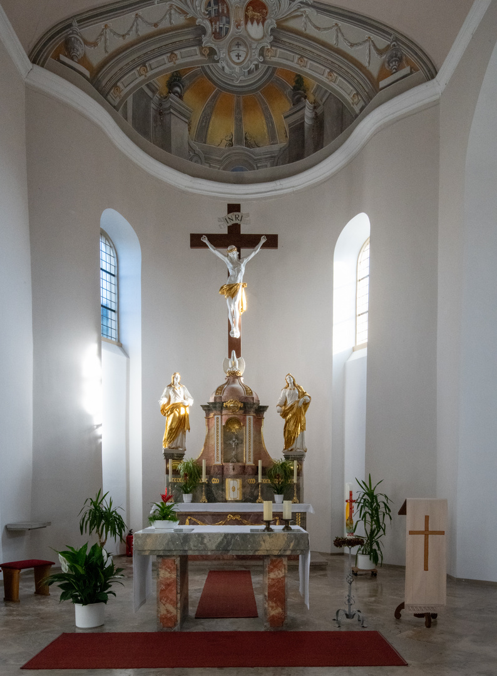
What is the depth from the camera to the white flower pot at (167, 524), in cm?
659.8
